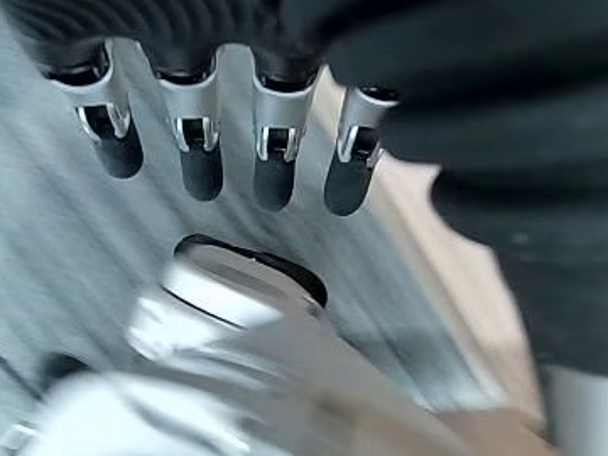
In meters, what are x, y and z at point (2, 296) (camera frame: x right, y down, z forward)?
(-0.337, 0.073, 0.554)

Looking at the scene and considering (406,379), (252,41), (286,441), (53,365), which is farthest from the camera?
(406,379)

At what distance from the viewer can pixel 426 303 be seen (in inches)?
26.83

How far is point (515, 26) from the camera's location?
0.052 m

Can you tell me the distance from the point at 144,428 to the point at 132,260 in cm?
49.1

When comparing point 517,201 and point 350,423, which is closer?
point 517,201

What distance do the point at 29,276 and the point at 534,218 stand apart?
1.990ft

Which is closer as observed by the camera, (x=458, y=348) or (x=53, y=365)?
(x=53, y=365)

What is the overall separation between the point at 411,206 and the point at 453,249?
2.64 inches

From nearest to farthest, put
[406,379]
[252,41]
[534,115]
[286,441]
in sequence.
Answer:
[534,115] < [252,41] < [286,441] < [406,379]

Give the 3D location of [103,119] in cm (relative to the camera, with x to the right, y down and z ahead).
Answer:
(-6.0, -3.2, 16.0)

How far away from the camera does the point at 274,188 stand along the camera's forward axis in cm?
20.0

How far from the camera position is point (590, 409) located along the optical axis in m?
0.067

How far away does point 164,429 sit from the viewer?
126 millimetres

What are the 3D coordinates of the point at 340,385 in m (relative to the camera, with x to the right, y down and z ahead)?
(0.011, 0.049, 0.165)

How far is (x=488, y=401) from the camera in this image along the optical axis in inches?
27.52

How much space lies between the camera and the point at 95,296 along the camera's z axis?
1.906 ft

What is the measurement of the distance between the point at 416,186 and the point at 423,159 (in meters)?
0.560

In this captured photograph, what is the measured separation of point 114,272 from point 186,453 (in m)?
0.502

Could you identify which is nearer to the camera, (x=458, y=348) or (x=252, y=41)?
(x=252, y=41)

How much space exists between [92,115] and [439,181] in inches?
4.84

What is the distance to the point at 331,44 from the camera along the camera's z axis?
0.067 m

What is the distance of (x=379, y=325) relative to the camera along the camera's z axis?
0.665 metres
